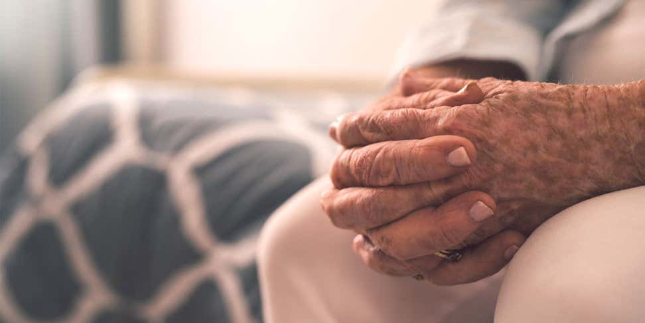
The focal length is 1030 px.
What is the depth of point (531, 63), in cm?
61.4
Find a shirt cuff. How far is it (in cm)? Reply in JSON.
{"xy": [472, 42], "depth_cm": 62.1}
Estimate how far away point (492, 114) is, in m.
0.487
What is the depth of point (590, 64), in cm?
57.4
